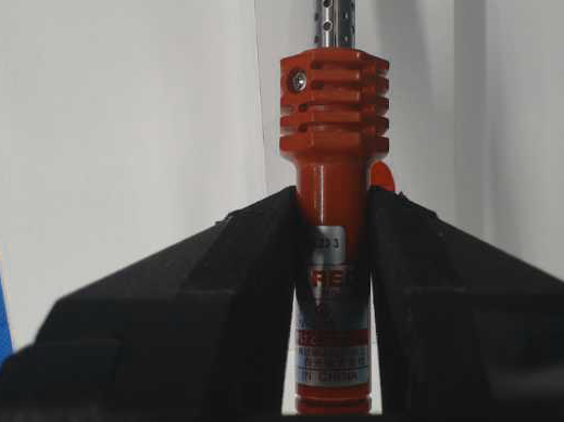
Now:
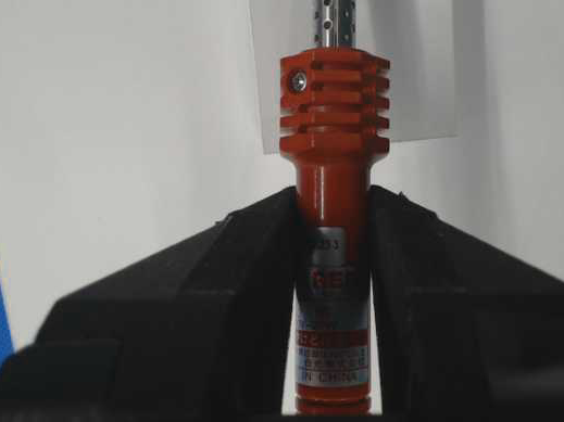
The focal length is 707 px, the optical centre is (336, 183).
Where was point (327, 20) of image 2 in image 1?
moved
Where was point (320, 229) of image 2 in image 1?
moved
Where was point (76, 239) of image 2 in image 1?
hidden
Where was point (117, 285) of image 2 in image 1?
on the gripper
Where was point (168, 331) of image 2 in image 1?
on the gripper
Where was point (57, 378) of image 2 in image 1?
on the gripper
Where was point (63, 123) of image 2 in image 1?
hidden
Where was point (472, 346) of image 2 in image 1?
on the gripper
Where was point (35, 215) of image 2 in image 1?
hidden
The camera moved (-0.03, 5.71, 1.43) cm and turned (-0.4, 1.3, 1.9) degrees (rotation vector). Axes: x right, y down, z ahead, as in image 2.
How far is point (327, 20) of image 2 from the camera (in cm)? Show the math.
Same point in image 1: it moved, so can't triangulate
Estimated depth ≈ 15.5 cm
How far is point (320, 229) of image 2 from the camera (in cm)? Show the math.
Same point in image 1: it moved, so can't triangulate
Estimated depth ≈ 14.9 cm
